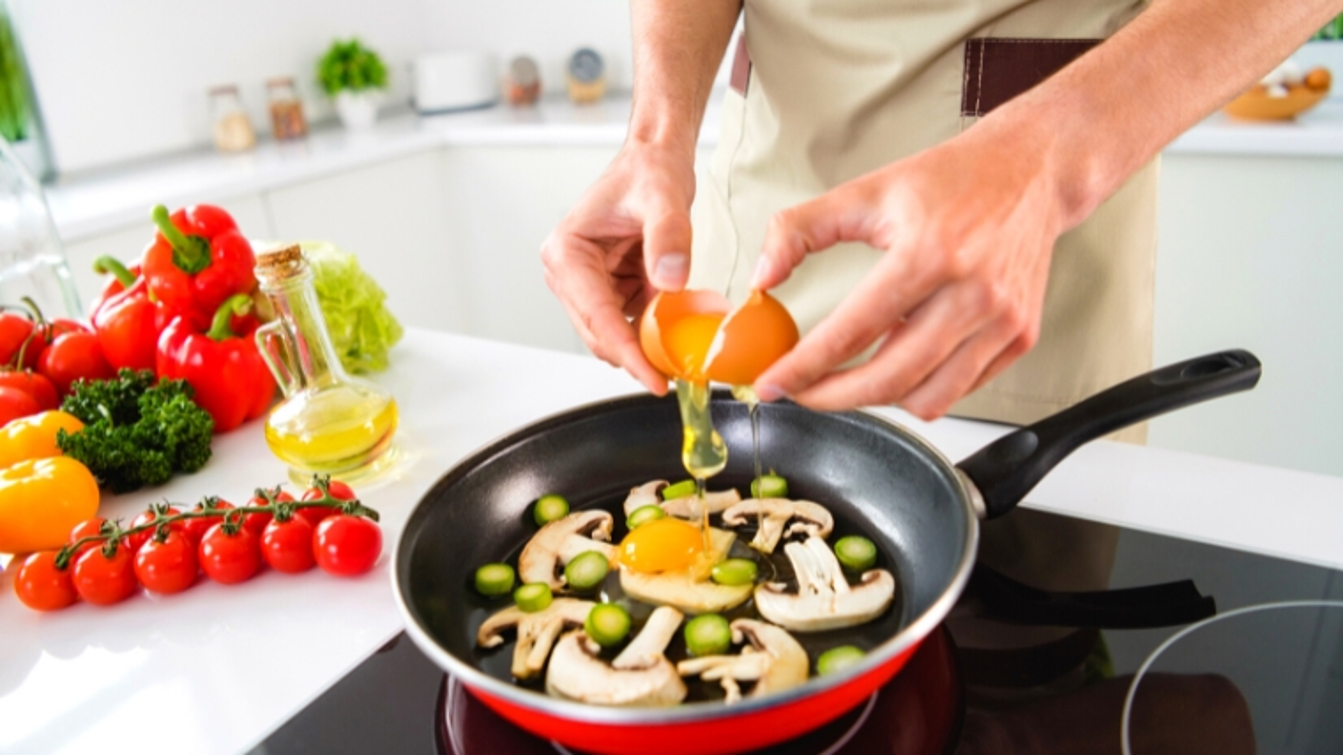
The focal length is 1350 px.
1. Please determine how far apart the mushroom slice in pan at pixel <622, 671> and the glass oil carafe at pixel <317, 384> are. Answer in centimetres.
32.4
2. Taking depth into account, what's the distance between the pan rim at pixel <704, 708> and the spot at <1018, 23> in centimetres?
52.2
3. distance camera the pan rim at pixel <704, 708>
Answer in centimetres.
53.5
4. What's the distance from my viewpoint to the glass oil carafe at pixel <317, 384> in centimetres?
84.2
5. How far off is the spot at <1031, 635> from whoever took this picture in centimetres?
64.7
